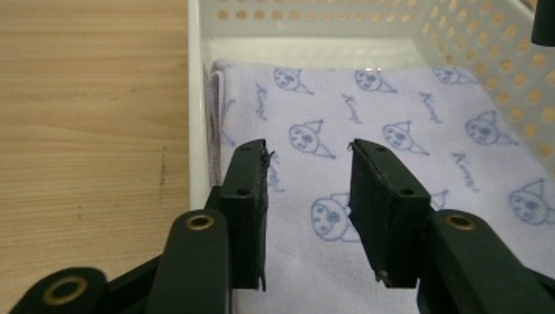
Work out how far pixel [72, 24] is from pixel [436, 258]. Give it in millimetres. 316 millimetres
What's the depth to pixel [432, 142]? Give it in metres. 0.207 metres
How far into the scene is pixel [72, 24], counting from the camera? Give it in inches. 10.8 inches
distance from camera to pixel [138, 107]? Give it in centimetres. 23.0 centimetres
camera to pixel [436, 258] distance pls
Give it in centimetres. 6.8 centimetres
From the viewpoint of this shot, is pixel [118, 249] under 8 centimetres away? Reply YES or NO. NO
